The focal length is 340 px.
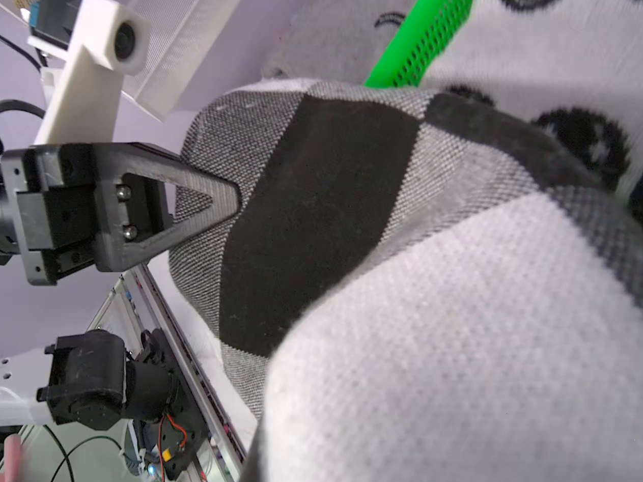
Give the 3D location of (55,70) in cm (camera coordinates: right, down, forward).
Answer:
(-16.5, -9.9, 19.9)

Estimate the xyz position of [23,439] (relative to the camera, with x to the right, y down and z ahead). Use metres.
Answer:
(-0.603, 0.374, 0.661)

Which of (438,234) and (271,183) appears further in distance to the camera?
(271,183)

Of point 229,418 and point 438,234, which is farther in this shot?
point 229,418

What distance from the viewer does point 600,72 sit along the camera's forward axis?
0.216 m

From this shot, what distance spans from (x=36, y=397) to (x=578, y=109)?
0.520m

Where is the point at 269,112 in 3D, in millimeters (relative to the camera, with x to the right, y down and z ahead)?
(-30, -69, 194)

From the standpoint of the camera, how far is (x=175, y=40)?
1.551ft

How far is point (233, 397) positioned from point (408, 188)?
346 mm

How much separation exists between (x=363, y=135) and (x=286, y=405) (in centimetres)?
12.7

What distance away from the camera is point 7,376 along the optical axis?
341 mm

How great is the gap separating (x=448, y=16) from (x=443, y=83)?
101 millimetres

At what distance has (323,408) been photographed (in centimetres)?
6.0

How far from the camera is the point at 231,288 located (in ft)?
0.677

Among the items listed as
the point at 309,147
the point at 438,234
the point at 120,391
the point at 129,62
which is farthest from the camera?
the point at 120,391

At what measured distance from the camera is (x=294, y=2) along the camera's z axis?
0.677m

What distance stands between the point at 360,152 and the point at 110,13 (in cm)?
16.2

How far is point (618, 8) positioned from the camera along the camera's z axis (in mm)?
213

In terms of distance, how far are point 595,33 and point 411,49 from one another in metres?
0.151

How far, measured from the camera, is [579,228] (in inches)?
2.81

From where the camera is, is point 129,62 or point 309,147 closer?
point 309,147

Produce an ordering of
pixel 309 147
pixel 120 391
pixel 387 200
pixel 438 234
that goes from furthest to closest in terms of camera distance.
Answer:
pixel 120 391, pixel 309 147, pixel 387 200, pixel 438 234

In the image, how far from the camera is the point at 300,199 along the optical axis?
0.593ft
